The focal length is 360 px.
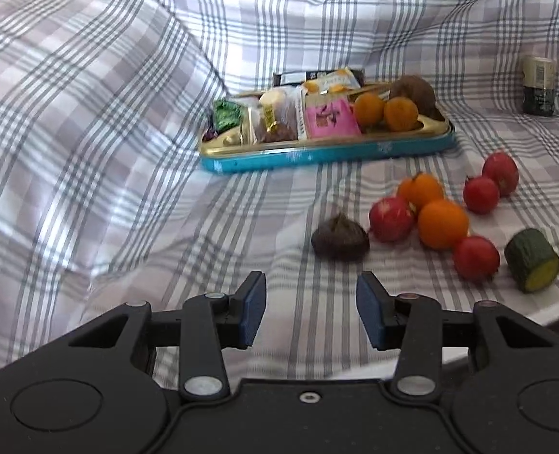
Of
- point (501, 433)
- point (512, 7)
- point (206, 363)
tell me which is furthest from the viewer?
point (512, 7)

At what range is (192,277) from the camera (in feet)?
0.844

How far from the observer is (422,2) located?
396 mm

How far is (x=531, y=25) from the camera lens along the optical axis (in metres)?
0.379

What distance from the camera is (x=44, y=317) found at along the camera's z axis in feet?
0.877

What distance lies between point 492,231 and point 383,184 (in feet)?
0.377

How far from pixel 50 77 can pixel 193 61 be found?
240 millimetres

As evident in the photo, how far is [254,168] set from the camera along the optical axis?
39.1cm

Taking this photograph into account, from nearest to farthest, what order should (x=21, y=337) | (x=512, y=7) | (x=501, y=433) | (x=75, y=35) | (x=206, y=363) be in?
(x=501, y=433) < (x=206, y=363) < (x=21, y=337) < (x=75, y=35) < (x=512, y=7)

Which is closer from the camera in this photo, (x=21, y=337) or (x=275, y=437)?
(x=275, y=437)

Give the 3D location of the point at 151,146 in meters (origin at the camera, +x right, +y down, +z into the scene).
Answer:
(-0.154, -0.092, 0.402)

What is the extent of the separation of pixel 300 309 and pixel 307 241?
68mm

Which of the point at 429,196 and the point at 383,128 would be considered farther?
the point at 383,128

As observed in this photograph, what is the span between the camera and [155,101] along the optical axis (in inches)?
16.80

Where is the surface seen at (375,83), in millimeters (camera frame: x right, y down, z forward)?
(143, -214, 495)

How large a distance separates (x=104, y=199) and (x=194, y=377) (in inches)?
12.91

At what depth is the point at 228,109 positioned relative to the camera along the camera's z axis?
45.8 cm

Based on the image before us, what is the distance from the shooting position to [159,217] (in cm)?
35.1

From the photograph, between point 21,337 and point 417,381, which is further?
point 21,337

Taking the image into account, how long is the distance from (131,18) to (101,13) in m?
0.048

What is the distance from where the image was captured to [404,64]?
494 mm

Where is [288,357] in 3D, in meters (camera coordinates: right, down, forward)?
(0.004, 0.078, 0.205)
